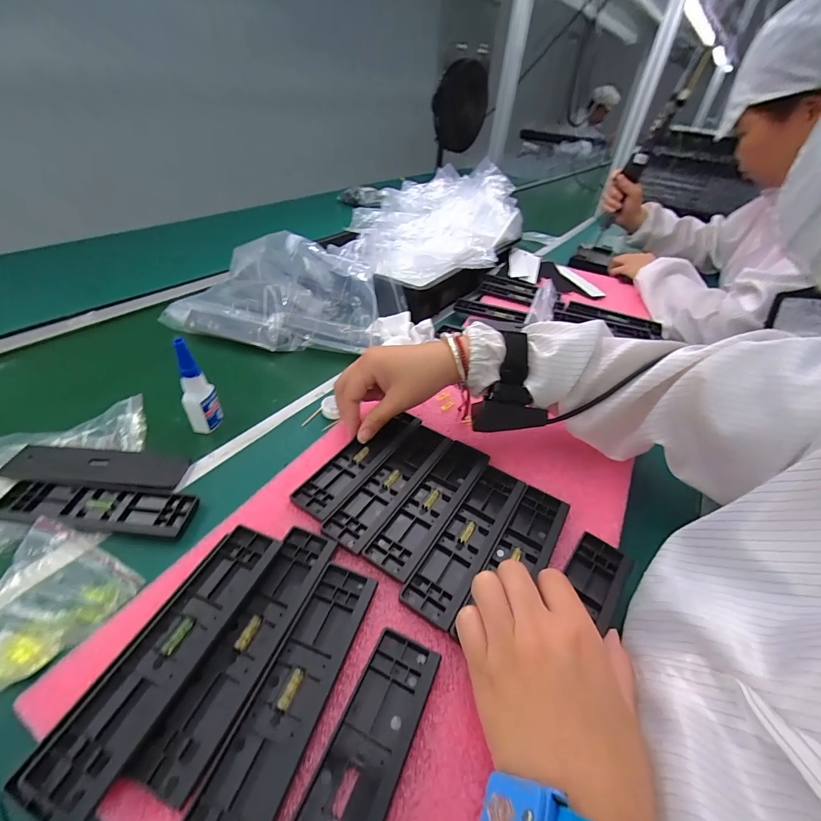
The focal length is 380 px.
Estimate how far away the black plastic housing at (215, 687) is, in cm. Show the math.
Endpoints: (321, 537), (153, 790)
Physical size ≈ 20.2 cm
Size in pixels = sqrt((321 - 153)^2 + (790 - 537)^2) = 304 px
Distance = focal length * physical size / size in pixels = 380 * 20.2 / 304 = 25.2 cm
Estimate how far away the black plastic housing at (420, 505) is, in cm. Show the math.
Endpoints: (469, 446), (382, 570)
Physical size ≈ 13.8 cm
Size in pixels = sqrt((469 - 382)^2 + (570 - 446)^2) = 151 px
Distance = focal length * physical size / size in pixels = 380 * 13.8 / 151 = 34.7 cm
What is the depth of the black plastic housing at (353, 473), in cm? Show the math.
Endpoints: (404, 414), (306, 512)
Physical size ≈ 13.9 cm
Size in pixels = sqrt((404 - 306)^2 + (512 - 414)^2) = 139 px
Distance = focal length * physical size / size in pixels = 380 * 13.9 / 139 = 38.0 cm
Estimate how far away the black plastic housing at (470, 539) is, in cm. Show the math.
Endpoints: (500, 470), (423, 618)
Physical size ≈ 14.2 cm
Size in pixels = sqrt((500 - 423)^2 + (618 - 470)^2) = 167 px
Distance = focal length * physical size / size in pixels = 380 * 14.2 / 167 = 32.3 cm
